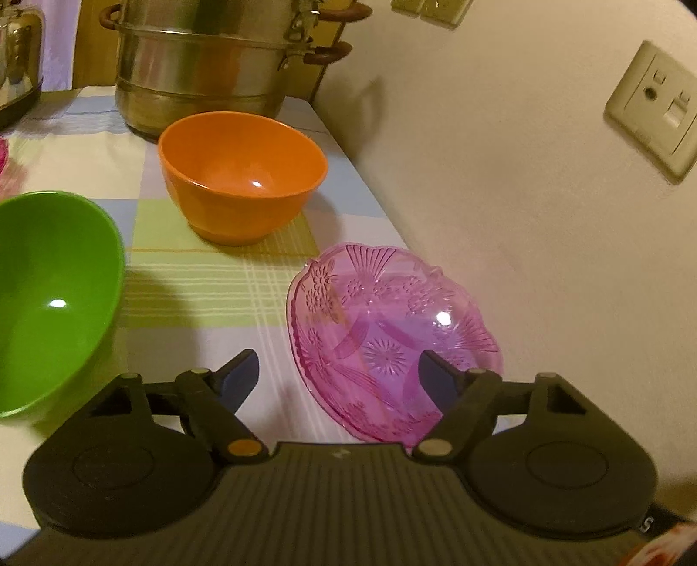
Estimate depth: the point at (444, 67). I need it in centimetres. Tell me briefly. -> In camera coordinates, the point at (444, 67) has a depth of 31.9 centimetres.
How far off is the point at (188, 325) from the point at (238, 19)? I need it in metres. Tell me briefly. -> From the point at (238, 19) to the point at (188, 325) it is 0.313 metres.
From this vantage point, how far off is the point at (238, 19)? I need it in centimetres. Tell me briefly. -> Looking through the camera, the point at (238, 19) is about 25.5 centimetres away.
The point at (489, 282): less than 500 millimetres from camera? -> Yes
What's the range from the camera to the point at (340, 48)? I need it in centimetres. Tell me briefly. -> The point at (340, 48) lies at roughly 33.3 centimetres from the camera.
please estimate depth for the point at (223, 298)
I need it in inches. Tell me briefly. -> The point at (223, 298) sits 9.7 inches from the camera.
